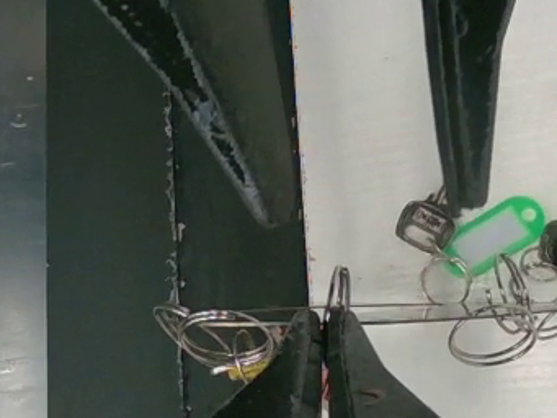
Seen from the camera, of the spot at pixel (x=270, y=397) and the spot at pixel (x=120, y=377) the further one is the spot at pixel (x=120, y=377).
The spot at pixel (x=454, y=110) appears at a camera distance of 12 centimetres.
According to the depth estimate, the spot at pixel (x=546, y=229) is 30 centimetres from the camera.
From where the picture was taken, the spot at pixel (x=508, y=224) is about 30 centimetres away.
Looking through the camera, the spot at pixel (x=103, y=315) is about 34 centimetres away.
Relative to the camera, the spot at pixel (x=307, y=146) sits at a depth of 33 centimetres.
